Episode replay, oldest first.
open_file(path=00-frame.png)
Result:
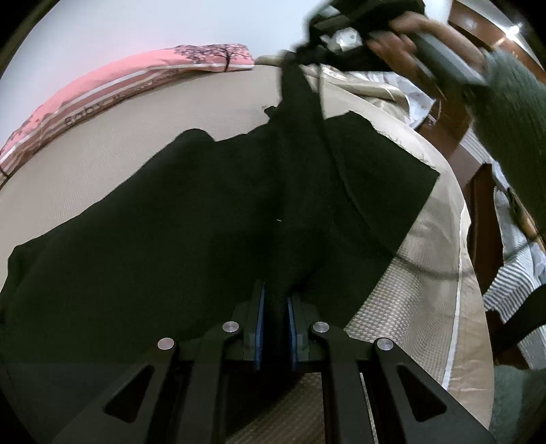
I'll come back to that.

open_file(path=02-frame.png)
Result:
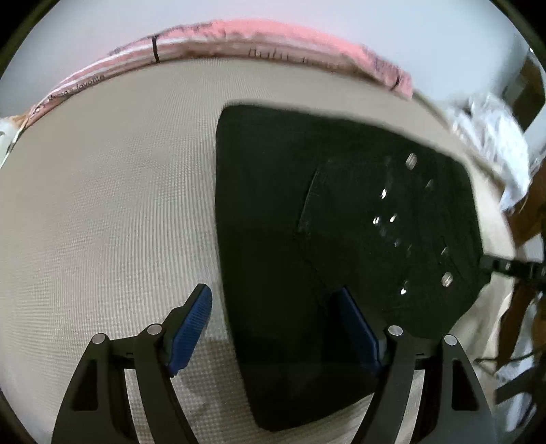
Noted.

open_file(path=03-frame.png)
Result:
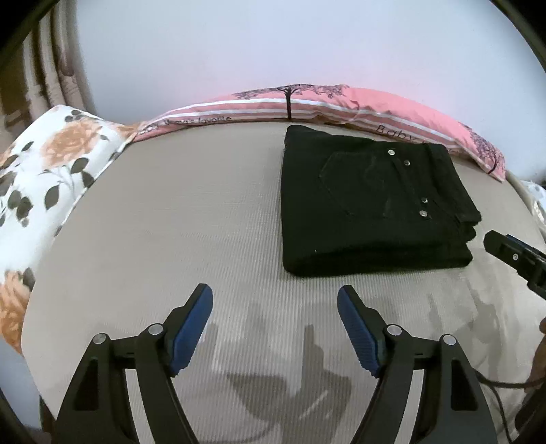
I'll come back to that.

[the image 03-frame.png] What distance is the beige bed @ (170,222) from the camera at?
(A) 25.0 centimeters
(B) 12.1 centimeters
A

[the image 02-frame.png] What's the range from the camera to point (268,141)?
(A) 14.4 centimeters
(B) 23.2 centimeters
A

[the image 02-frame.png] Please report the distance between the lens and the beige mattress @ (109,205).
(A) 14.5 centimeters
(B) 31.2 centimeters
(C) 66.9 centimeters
A

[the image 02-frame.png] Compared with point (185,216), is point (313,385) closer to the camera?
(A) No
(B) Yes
B

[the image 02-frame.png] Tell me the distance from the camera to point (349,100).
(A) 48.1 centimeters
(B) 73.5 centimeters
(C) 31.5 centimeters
C

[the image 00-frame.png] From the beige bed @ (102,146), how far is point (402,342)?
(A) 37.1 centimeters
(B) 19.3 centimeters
A

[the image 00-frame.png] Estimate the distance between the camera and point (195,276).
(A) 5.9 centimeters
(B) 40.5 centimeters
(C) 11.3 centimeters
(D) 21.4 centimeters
C

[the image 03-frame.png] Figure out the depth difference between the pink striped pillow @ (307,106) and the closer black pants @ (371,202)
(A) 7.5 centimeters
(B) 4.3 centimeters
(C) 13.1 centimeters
C

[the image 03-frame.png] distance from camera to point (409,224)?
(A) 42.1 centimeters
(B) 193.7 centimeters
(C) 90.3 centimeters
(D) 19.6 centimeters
D

